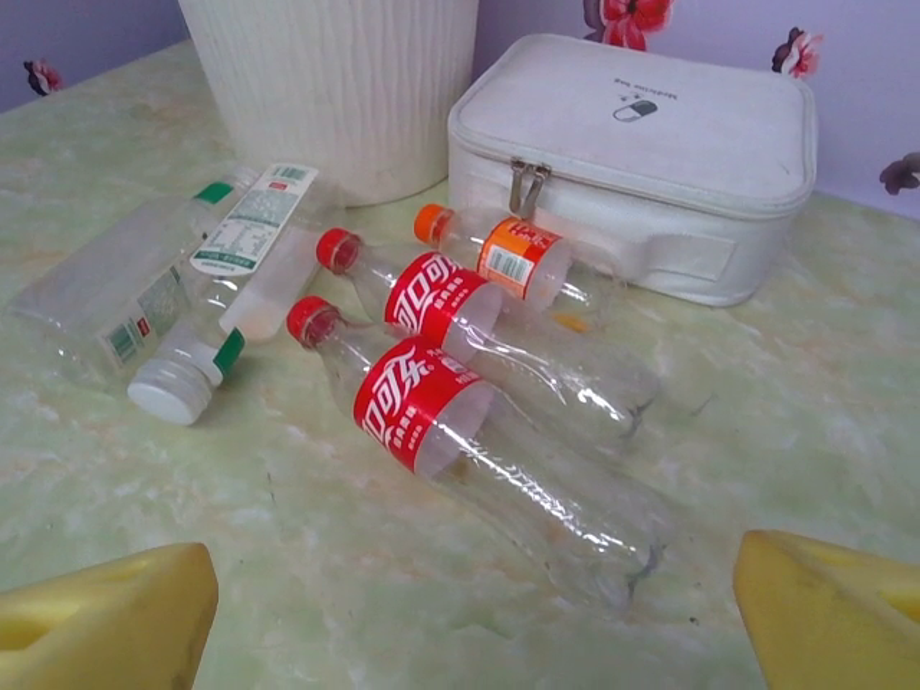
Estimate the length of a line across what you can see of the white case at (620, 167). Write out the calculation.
Real size ≈ 23.7 cm
Opposite edges: (450, 138), (805, 199)
Apparent size = √((805 − 450)² + (199 − 138)²) = 360 px
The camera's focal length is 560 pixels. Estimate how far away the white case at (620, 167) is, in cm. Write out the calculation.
Depth = focal length × real size ÷ apparent size = 560 × 23.7 ÷ 360 = 36.9 cm
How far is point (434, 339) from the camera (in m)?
0.327
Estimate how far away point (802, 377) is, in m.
0.368
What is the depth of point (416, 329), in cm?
33.3
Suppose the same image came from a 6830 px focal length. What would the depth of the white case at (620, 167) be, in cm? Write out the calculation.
Depth = focal length × real size ÷ apparent size = 6830 × 23.7 ÷ 360 = 449.6 cm
